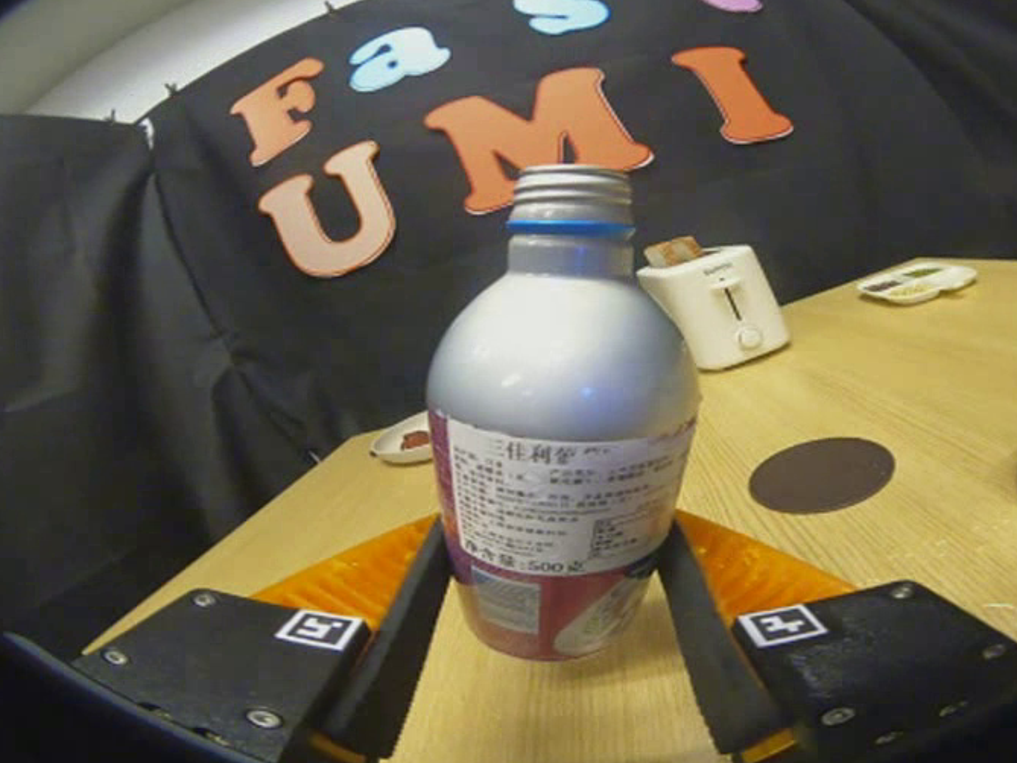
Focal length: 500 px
direction to move the dark round coaster at [820, 476] to reach the small dish at [408, 446], left or right: left
With the camera unmoved, the horizontal direction the white toaster must move in to be centred is left.
Shifting the silver bottle at [563, 392] onto where the small dish at [408, 446] is means going, along the camera's axes, 17 cm left, 14 cm down and 54 cm forward.
the small dish at [408, 446] is the destination; in depth from the camera, the dark round coaster at [820, 476] goes farther
The answer for where the white toaster is vertically in the image relative to the dark round coaster at [820, 476] is up.
Along the camera's depth axis, the white toaster relative to the dark round coaster at [820, 476] is farther.
